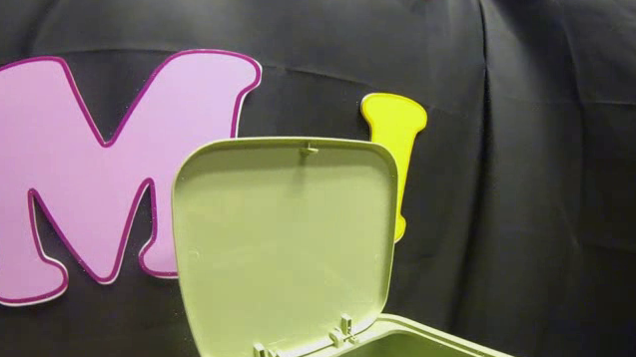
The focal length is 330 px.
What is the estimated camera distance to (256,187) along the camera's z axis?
205 mm

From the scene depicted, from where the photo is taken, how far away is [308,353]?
0.22 m

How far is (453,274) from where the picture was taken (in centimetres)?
66.3

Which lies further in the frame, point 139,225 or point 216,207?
point 139,225

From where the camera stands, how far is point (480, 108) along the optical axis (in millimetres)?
653

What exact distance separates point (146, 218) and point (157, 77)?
177 mm

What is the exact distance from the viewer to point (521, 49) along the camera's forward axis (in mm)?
691

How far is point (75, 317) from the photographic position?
0.26 metres

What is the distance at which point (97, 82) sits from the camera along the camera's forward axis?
0.26m

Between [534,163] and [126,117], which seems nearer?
[126,117]

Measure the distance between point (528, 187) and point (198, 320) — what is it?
2.598 feet

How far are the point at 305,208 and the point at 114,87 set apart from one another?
25.4 cm

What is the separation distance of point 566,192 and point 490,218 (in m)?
0.22

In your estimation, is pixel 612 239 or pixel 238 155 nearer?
pixel 238 155

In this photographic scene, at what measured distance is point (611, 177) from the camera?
514 mm

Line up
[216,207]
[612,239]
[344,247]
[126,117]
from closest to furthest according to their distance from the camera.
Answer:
[216,207] < [344,247] < [126,117] < [612,239]

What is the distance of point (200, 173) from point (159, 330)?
0.934 ft

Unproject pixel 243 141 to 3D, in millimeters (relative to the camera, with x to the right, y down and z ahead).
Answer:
(-47, -28, 198)

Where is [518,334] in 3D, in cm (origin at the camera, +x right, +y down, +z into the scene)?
(54.2, 44.9, 63.3)

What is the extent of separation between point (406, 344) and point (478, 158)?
1.852ft

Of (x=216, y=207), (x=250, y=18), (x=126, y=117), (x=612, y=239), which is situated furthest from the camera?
(x=612, y=239)

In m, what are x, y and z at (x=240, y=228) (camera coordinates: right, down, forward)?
(-0.051, 0.036, 0.201)

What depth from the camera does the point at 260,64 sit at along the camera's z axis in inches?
14.48
